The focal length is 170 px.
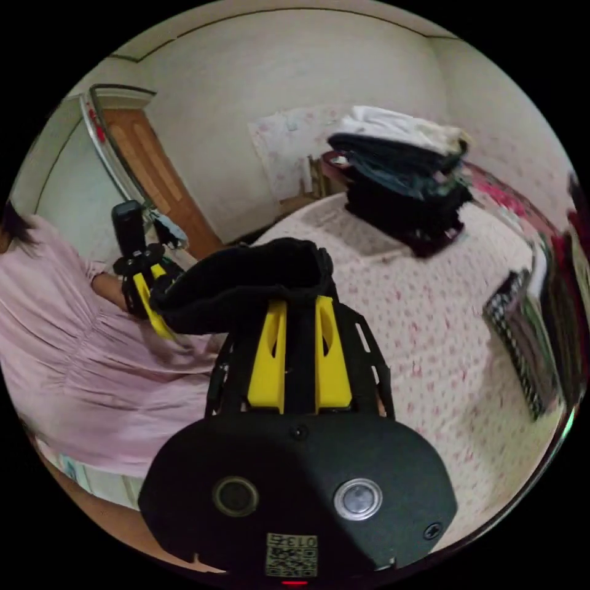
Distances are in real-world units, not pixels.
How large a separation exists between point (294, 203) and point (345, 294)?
6.530ft

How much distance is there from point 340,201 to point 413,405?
98.0cm

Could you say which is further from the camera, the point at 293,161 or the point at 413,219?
the point at 293,161

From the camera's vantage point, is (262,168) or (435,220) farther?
(262,168)

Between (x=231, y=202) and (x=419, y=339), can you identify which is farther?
(x=231, y=202)

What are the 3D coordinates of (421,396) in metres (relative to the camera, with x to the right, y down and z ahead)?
(0.310, 0.233, 0.310)

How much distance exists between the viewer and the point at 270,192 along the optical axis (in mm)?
2114

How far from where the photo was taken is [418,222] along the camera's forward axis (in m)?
0.47

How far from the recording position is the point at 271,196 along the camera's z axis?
85.34 inches

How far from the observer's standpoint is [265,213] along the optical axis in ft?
7.65

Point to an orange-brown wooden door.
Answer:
[157, 172]

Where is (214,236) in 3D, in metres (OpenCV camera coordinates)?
(-1.185, -0.954, 2.358)

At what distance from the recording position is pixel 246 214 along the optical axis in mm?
2298

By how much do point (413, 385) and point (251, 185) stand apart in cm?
255.8

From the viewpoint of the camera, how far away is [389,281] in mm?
510

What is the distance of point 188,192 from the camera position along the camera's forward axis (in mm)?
1791

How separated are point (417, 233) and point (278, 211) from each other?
6.980ft

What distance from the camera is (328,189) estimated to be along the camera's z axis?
5.824 feet
